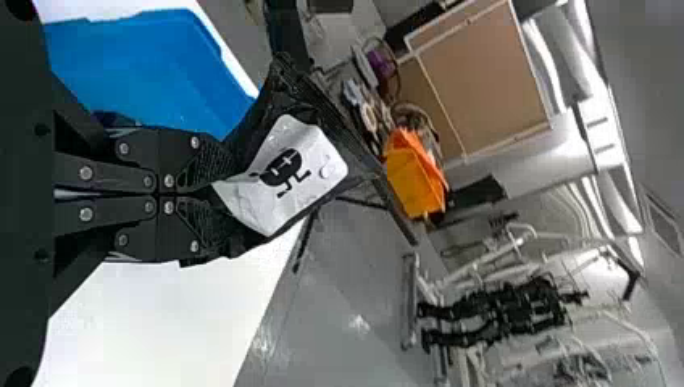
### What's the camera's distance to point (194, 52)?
Around 56 cm.

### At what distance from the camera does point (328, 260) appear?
Around 231 cm.

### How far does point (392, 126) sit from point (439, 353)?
Around 240 cm.

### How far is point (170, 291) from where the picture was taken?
Around 41 cm.

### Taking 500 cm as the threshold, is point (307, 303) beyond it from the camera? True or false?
False.

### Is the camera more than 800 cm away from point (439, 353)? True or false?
False.

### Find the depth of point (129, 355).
Around 35 cm.

